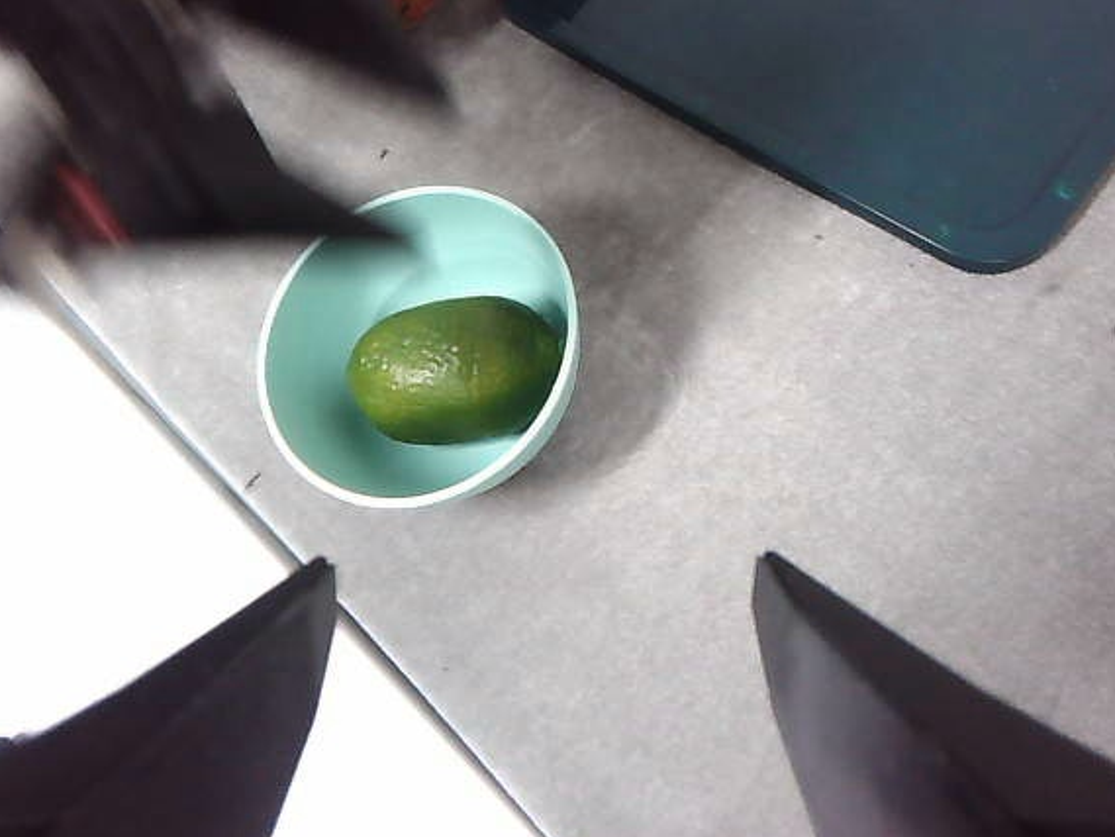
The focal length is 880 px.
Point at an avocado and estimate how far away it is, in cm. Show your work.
Position in the image: (453, 369)
Endpoints: (454, 298), (454, 443)
Size in the image = 443 - 298 = 145 px
Actual size ~ 5.3 cm
Distance from the camera = focal length * actual size / size in the image = 880 * 5.3 / 145 = 32.2 cm
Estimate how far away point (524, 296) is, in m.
0.350
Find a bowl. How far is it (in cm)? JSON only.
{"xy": [302, 396], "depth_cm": 32.9}
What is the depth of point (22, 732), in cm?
36.3
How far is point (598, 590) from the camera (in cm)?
31.8
